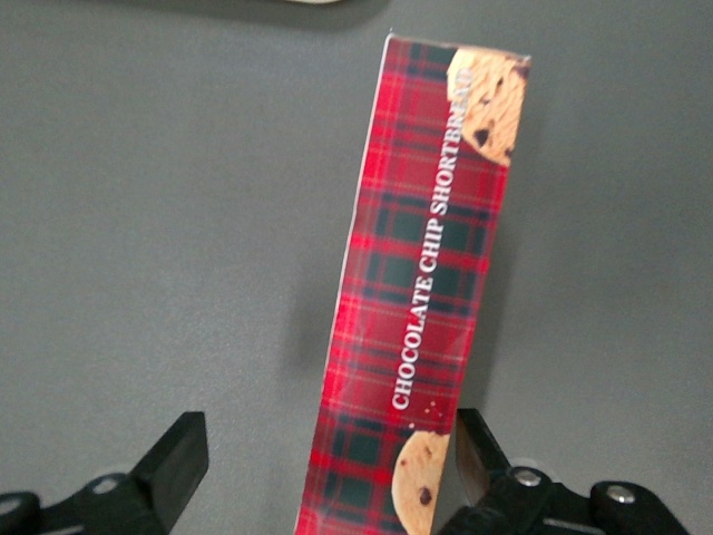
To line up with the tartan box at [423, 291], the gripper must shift right.
